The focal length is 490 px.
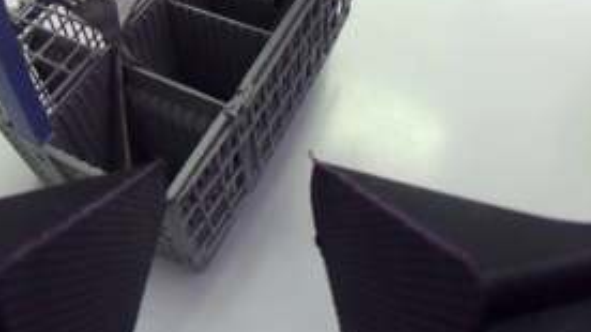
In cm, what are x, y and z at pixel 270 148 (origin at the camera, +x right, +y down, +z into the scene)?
(-1.4, -1.0, 28.3)

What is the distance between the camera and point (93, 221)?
0.227 ft

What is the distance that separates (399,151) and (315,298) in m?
0.12

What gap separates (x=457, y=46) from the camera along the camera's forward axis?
1.284 feet

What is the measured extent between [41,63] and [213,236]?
12.5 cm

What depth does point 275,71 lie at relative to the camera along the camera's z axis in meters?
0.24

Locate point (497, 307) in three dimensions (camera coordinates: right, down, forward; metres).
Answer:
(0.022, 0.017, 0.049)

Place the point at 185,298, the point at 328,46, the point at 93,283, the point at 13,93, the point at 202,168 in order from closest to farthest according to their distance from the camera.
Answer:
the point at 93,283 < the point at 13,93 < the point at 202,168 < the point at 185,298 < the point at 328,46

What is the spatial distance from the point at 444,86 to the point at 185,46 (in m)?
0.21

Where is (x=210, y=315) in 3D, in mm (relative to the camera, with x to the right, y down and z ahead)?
(-48, 92, 281)

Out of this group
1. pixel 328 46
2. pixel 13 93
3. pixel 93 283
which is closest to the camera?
pixel 93 283

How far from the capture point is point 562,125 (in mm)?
353

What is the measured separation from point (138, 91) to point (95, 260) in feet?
0.60

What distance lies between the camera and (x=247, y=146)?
245 mm

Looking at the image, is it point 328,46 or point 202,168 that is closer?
point 202,168

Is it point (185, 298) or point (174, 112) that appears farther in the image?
point (185, 298)

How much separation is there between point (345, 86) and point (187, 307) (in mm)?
198

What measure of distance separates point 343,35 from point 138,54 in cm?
20.1

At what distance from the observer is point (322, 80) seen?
0.37 m

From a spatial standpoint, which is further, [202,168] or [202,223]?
[202,223]

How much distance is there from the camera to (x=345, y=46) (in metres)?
0.39

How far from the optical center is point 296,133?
346 mm

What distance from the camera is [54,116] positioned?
0.20 meters
